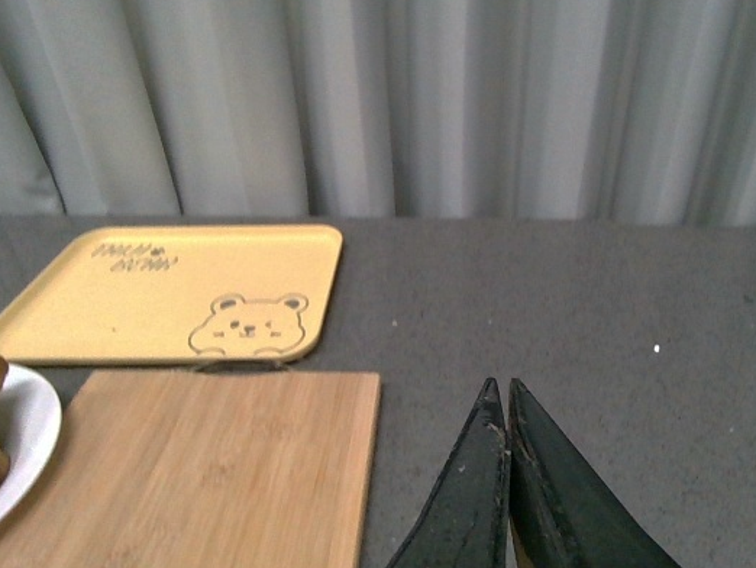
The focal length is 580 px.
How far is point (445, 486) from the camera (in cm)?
7.2
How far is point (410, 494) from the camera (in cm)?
38.6
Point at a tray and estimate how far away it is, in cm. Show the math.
Position in the image: (151, 296)
Opposite edges: (17, 296), (328, 293)
Span in the image = sqrt((328 - 17)^2 + (296 - 293)^2) = 311 px
Physical span ≈ 30.8 cm
Distance = focal length * physical span / span in the image = 580 * 30.8 / 311 = 57.4 cm
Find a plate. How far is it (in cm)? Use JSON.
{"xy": [25, 419], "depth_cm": 41.9}
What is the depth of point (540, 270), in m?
0.629
